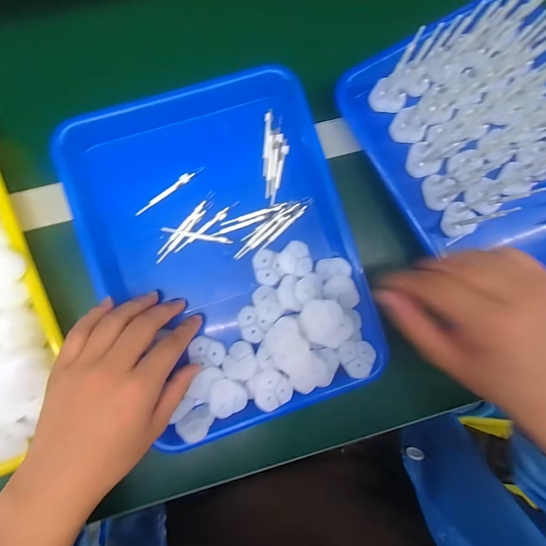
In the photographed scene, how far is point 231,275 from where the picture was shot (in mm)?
341

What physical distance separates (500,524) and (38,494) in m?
0.354

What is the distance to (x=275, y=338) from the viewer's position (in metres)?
0.316

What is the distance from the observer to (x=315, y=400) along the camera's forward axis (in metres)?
0.315

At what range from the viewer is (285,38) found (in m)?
0.730

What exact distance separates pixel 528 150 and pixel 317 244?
0.249 metres

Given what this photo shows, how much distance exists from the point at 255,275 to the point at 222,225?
0.063 metres

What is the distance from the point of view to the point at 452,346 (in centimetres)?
23.2

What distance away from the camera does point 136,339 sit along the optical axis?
0.882 feet

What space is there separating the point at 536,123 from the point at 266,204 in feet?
0.988

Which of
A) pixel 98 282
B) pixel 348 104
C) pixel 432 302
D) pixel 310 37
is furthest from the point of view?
pixel 310 37

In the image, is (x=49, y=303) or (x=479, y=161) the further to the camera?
(x=479, y=161)

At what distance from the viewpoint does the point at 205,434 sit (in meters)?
0.308

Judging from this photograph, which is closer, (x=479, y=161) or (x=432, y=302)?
(x=432, y=302)

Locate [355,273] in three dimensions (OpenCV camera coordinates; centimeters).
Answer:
(8.1, 0.1, 32.2)

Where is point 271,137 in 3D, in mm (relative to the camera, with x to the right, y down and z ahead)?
(-2, -142, 344)

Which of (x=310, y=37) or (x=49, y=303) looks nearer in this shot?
(x=49, y=303)

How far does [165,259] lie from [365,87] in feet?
0.915

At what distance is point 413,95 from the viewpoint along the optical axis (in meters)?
0.349

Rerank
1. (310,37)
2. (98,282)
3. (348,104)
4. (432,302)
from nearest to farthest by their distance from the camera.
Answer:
(432,302) → (98,282) → (348,104) → (310,37)

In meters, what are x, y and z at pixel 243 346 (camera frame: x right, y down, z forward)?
(-0.029, 0.073, 0.325)

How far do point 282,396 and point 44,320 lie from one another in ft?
0.771

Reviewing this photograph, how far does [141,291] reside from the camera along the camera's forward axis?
1.084ft
